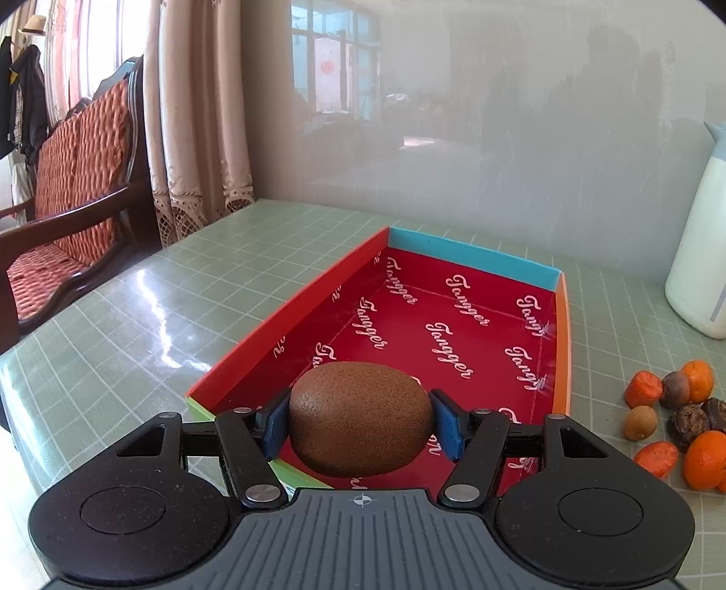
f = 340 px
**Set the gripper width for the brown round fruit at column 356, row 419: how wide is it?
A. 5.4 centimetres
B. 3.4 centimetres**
A

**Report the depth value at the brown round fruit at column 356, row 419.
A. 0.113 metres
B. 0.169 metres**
A

